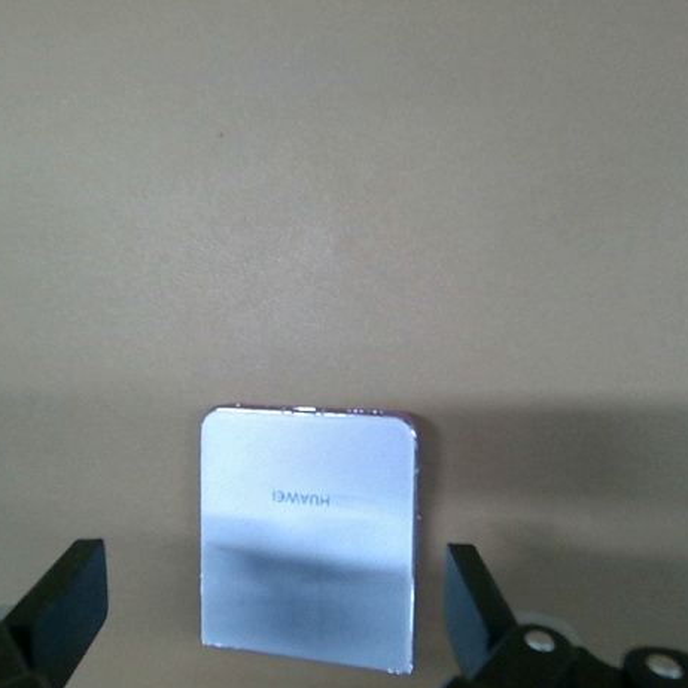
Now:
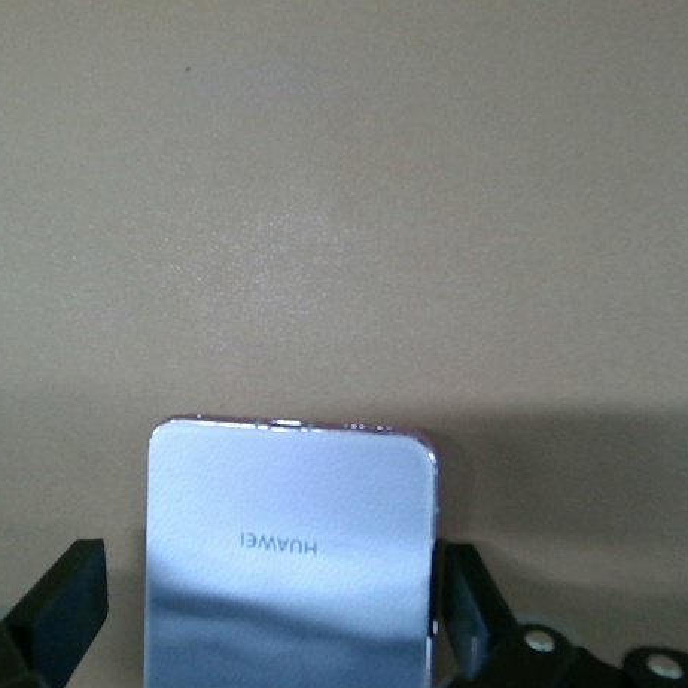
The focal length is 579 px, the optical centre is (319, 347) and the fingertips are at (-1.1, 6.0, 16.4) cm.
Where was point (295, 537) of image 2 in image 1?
[313, 493]
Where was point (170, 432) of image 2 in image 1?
[217, 418]
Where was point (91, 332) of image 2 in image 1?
[149, 342]
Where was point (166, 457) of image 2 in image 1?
[214, 437]
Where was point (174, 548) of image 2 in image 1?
[222, 505]
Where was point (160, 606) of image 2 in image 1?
[212, 556]
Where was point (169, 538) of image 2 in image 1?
[218, 497]
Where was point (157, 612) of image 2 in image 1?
[210, 561]
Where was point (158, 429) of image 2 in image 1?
[208, 416]
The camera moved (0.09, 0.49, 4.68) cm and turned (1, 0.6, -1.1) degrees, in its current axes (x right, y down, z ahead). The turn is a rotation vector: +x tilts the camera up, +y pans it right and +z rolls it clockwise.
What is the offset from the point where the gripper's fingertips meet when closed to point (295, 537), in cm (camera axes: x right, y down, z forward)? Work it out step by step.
In image 1: (313, 493)
Lens distortion: small
Without the rotation = (313, 493) rotated by (-1, -0.6, 1.1) degrees = (304, 504)
Disparity in y = 504 − 537 = -33 px
Pixels from centre = 504 − 347 = 157 px
Depth = (focal length × move down − pixels from centre × move ahead) / disparity = (579 × 0.49 − 157 × 4.68) / (-33) = (283.71 − 734.76) / (-33) = -451.05 / (-33) = 13.7 cm
Right of the camera = (x − centre x) × depth / focal length = (295 − 319) × 13.7 / 579 = -0.6 cm
Down from the camera = (y − centre y) × depth / focal length = (537 − 347) × 13.7 / 579 = 4.5 cm
From the fingertips = (right, down, depth) − fingertips = (-0.6, 4.5, 13.7) − (-1.1, 6.0, 16.4) = (0.5, -1.5, -2.7) cm
Between the fingers? maybe
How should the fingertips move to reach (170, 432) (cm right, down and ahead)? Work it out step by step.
In image 1: (217, 418)
Lens distortion: small
Without the rotation = (217, 418) rotated by (-1, -0.6, 1.1) degrees = (209, 426)
Disparity in x = 209 − 170 = 39 px
Pixels from centre = 209 − 319 = -110 px
Depth = (focal length × move right − pixels from centre × move ahead) / disparity = (579 × 0.09 − (-110) × 4.68) / 39 = (52.11 − (-514.8)) / 39 = 566.91 / 39 = 14.5 cm
Right of the camera = (x − centre x) × depth / focal length = (170 − 319) × 14.5 / 579 = -3.7 cm
Down from the camera = (y − centre y) × depth / focal length = (432 − 347) × 14.5 / 579 = 2.1 cm
From the fingertips = (right, down, depth) − fingertips = (-3.7, 2.1, 14.5) − (-1.1, 6.0, 16.4) = (-2.6, -3.9, -1.9) cm
Between the fingers? no
